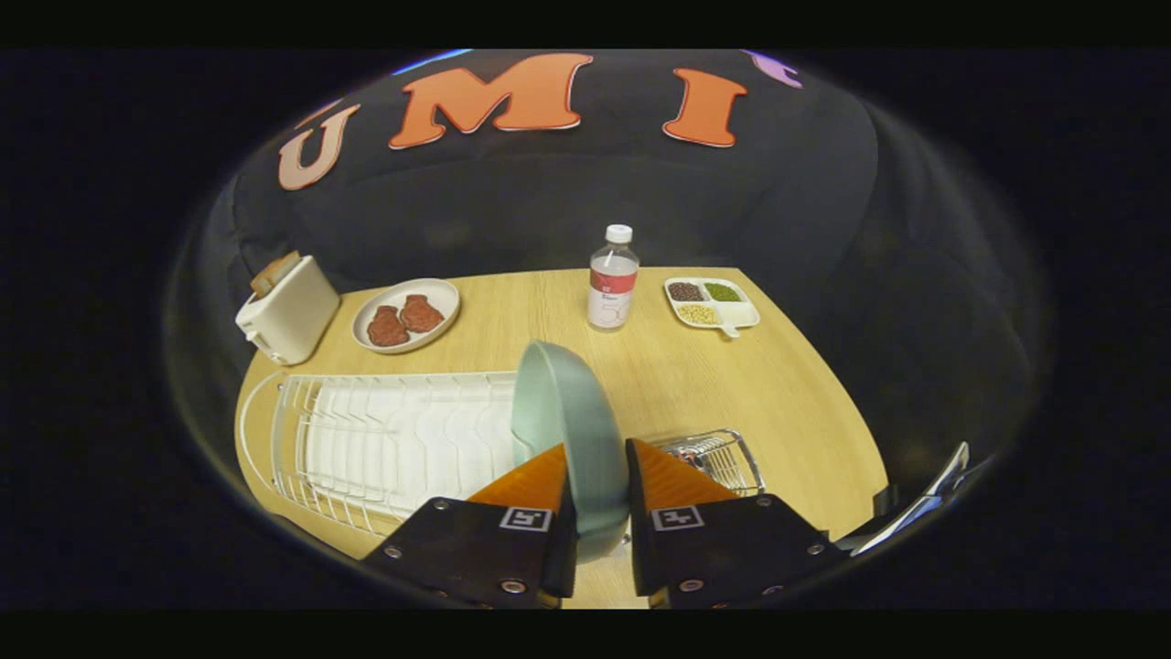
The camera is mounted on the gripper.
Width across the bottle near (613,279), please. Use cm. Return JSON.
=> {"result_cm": 6.1}
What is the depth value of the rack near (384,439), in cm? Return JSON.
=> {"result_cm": 28.0}
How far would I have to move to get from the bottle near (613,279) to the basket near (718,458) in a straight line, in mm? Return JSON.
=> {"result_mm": 278}
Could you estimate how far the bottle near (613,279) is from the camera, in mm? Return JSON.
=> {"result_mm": 377}
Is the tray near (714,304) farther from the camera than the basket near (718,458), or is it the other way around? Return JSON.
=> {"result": "tray"}
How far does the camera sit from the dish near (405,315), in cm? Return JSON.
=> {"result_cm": 43.0}
